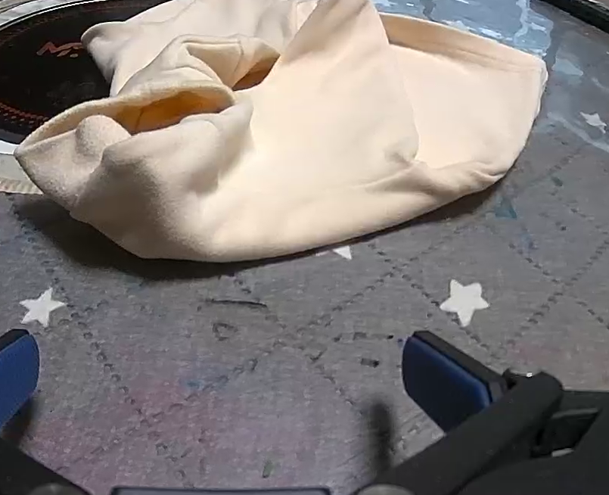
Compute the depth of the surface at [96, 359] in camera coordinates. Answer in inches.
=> About 6.8 inches
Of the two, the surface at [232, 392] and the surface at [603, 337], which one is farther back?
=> The surface at [603, 337]
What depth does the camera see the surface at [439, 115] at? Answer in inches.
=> About 11.6 inches
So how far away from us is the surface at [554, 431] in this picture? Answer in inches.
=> About 3.4 inches
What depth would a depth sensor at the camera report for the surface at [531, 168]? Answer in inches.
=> About 11.3 inches
